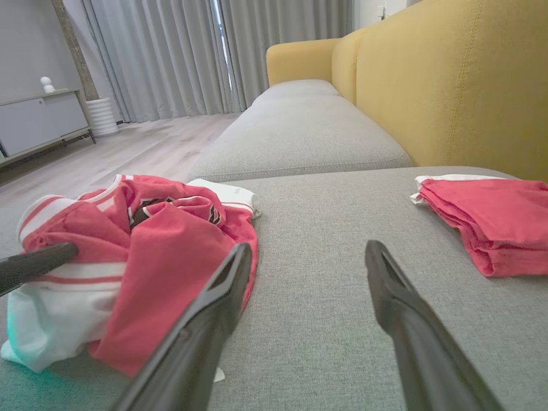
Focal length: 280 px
Please tell me the depth of the garment at (132, 246) as seen from the camera. Answer in a sentence.
That's 18.3 centimetres.
What's the distance to the surface at (287, 21) from the camera position? Tell me briefly.
Close to 328.4 centimetres.
Please give distance of the yellow backrest at (480, 80) from the garment at (132, 246). Tell me briefly.
Looks like 62.1 centimetres.
How far off is the surface at (479, 91) from the surface at (287, 21)? Tell me briefly.
Straight line: 334.6 centimetres.
Distance from the surface at (0, 313) to the surface at (382, 198)? Tell me briefly.
About 41.1 centimetres, straight-line.
Estimate how far from the lens the yellow backrest at (480, 80) is. Answer in a sentence.
I'd estimate 49.4 centimetres.
